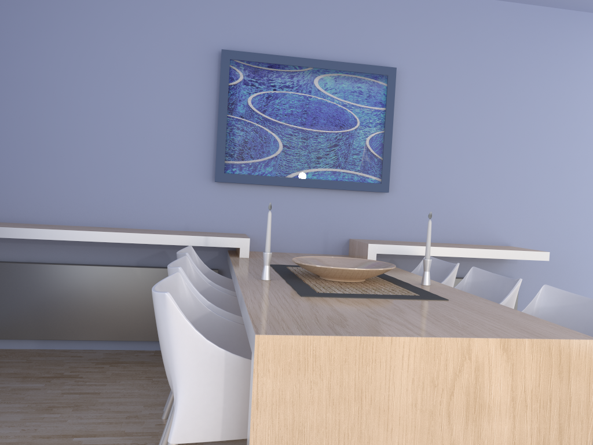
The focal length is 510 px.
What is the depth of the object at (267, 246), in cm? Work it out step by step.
Edge pixels: (270, 203), (265, 280)
Actual size ≈ 34.4 cm
Size in the image = √((270 − 265)² + (280 − 203)²) = 77 px
Depth = focal length × actual size / size in the image = 510 × 34.4 / 77 = 227.8 cm
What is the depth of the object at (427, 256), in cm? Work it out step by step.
Edge pixels: (429, 212), (426, 286)
Actual size ≈ 34.6 cm
Size in the image = √((429 − 426)² + (286 − 212)²) = 74 px
Depth = focal length × actual size / size in the image = 510 × 34.6 / 74 = 238.5 cm
